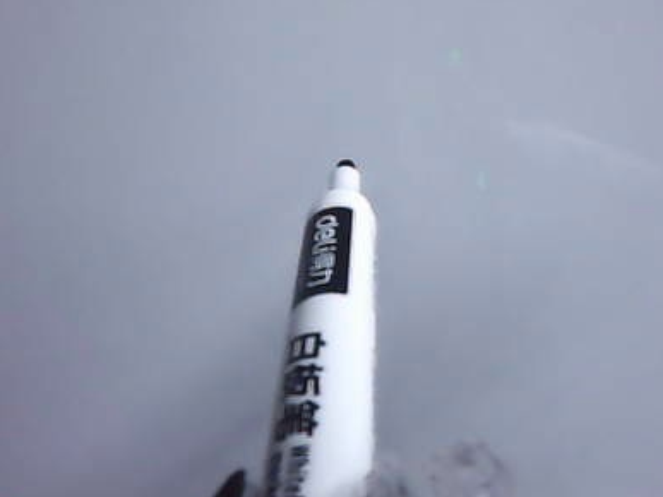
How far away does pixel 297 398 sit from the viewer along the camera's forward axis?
0.107m

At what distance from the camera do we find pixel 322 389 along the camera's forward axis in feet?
0.351

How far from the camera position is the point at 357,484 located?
98 mm

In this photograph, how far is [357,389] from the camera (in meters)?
0.109

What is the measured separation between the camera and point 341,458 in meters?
0.100

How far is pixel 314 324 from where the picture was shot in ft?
0.384
